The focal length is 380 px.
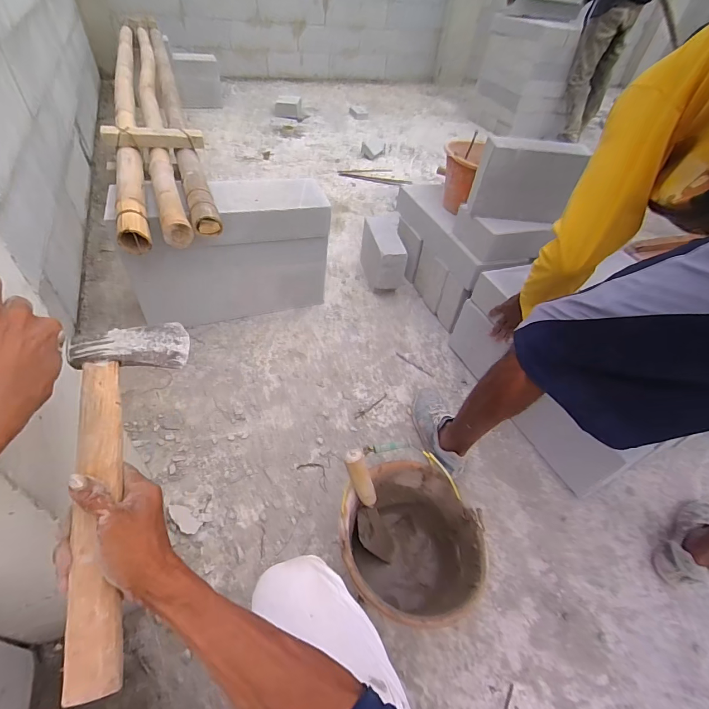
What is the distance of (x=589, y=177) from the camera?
2.095ft

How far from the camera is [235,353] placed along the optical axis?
123.9 centimetres

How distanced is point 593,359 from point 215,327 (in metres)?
1.130

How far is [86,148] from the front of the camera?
2093 mm

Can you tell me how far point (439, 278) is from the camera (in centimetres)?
140.6

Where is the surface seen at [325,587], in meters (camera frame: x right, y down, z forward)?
(-0.040, 0.318, 0.518)

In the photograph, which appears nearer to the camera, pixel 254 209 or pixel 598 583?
pixel 598 583

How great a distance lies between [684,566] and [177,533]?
1.115 m

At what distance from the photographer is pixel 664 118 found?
0.563 m

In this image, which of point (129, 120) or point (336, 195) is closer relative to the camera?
point (129, 120)

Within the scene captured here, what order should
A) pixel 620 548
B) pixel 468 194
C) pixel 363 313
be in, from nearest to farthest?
pixel 620 548, pixel 468 194, pixel 363 313

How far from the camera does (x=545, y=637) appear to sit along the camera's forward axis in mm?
782

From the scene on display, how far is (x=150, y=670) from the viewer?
2.212ft

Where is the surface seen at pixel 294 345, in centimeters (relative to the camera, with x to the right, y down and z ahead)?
(-20.4, -2.9, 129.1)

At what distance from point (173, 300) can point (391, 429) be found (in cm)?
79.3

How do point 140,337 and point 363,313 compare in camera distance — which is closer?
point 140,337

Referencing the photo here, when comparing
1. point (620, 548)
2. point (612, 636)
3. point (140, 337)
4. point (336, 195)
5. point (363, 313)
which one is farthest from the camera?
point (336, 195)

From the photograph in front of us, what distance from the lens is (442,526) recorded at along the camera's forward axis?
810 millimetres

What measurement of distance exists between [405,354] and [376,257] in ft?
1.318

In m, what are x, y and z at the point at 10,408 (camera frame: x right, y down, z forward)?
(-0.258, 0.041, 0.285)

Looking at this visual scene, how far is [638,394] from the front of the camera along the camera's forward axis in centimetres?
60.3

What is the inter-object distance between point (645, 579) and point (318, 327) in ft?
3.690

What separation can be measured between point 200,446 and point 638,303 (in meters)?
0.961
